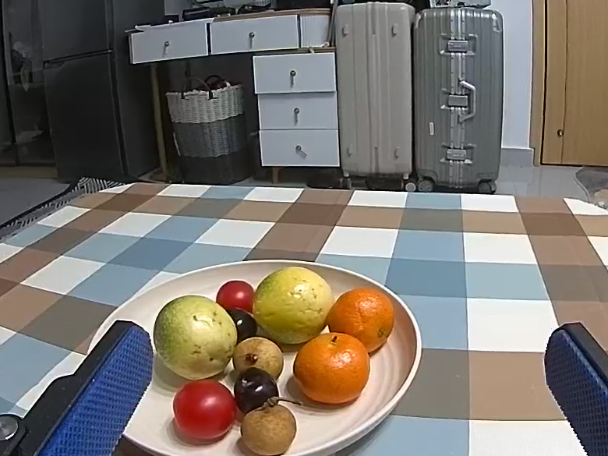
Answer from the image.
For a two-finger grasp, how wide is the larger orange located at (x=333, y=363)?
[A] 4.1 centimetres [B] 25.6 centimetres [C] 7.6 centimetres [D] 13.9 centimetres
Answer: [A]
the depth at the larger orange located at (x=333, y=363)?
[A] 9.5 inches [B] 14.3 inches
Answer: [A]
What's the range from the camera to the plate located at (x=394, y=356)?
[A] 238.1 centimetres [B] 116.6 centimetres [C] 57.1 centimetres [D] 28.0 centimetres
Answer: [D]
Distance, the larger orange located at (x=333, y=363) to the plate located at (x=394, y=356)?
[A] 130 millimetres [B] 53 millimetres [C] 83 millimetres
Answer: [B]
